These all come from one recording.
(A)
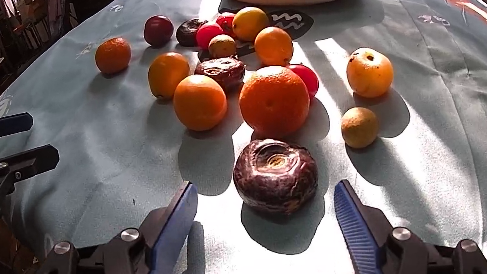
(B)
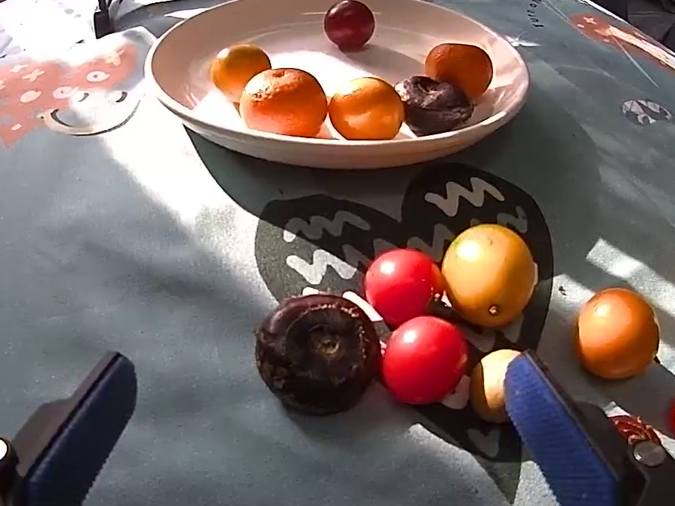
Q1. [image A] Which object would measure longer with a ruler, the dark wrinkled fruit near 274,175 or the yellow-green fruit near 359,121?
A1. The dark wrinkled fruit.

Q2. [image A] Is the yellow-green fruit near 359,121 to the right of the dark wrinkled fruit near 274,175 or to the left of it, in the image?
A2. Right.

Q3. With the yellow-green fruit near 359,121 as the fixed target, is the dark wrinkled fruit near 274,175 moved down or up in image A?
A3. Up.

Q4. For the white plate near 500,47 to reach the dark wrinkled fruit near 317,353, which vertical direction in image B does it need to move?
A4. Down.

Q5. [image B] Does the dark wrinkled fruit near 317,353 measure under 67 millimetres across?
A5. Yes.

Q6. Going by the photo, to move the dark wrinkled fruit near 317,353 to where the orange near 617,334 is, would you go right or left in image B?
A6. Right.

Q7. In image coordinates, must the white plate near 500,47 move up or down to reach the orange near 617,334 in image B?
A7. Down.

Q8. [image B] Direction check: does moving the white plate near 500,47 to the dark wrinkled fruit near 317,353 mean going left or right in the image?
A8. Left.

